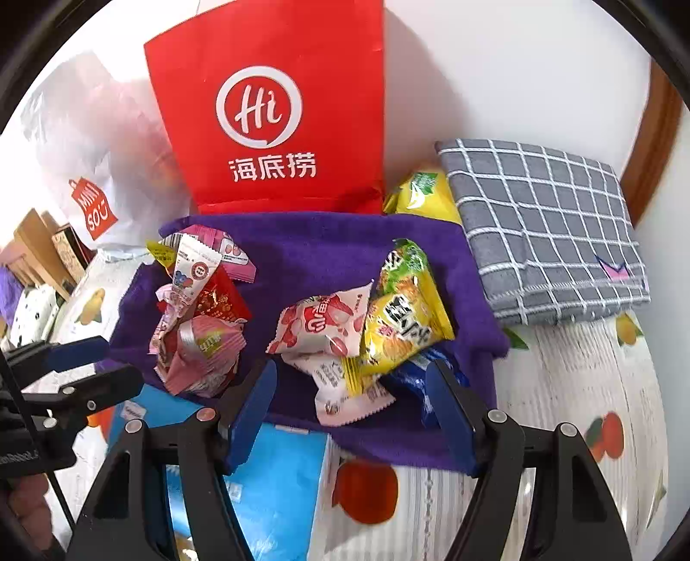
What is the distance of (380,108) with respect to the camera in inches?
7.27

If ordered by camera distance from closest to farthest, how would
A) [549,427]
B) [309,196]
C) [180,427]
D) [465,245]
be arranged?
[180,427] < [549,427] < [465,245] < [309,196]

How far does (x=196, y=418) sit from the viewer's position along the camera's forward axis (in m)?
0.067

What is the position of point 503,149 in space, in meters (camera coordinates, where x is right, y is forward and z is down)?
(0.190, 0.255, -0.180)

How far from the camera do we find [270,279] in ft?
0.834

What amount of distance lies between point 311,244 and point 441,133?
22.3 cm

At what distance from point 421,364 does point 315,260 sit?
0.149 metres

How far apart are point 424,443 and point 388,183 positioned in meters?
0.322

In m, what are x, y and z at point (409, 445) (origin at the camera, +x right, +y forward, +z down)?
(0.034, 0.135, 0.088)

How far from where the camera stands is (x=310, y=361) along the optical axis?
0.590 feet

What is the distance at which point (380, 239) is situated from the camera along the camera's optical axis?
0.876 ft

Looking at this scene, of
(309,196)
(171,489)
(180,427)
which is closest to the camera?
(180,427)

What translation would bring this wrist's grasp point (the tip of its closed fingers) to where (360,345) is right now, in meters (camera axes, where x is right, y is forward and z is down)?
(0.005, 0.038, -0.004)

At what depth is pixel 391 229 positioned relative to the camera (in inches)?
10.33

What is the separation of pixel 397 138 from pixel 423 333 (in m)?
0.263

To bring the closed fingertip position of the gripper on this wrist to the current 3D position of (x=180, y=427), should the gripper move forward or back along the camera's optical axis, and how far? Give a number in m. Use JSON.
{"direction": "back", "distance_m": 0.067}

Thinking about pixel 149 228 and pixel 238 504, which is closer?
pixel 238 504

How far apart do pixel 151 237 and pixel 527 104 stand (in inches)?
20.92

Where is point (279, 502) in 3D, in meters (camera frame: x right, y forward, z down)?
(-0.034, 0.095, 0.101)

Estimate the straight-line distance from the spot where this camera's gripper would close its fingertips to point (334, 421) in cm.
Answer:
5.6

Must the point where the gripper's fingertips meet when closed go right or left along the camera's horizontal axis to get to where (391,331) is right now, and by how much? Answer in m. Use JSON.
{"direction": "right", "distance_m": 0.024}

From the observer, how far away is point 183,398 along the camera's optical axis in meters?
0.135

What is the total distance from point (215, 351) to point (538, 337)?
27.0 centimetres

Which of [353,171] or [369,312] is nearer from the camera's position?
[369,312]

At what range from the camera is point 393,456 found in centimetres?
14.5

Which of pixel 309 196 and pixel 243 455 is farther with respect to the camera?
pixel 309 196

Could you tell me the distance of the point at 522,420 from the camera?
162 mm
